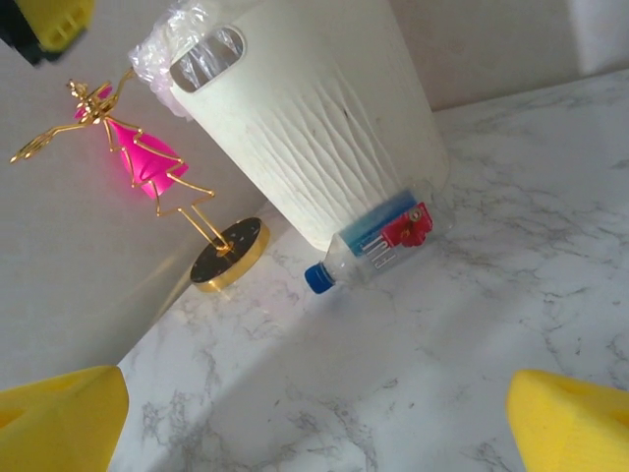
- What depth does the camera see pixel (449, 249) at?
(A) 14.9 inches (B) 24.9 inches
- A
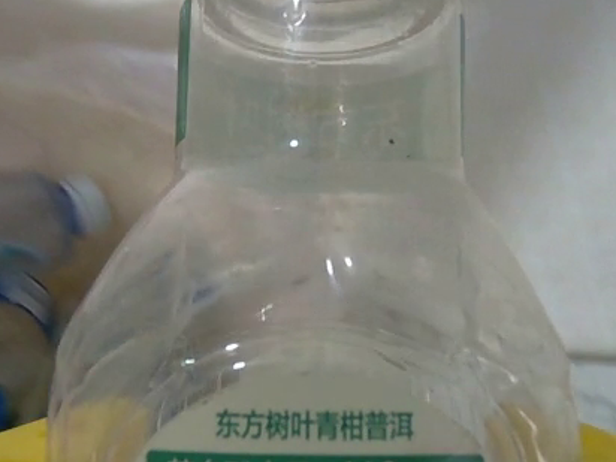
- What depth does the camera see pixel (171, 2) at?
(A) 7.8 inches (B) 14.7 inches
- B
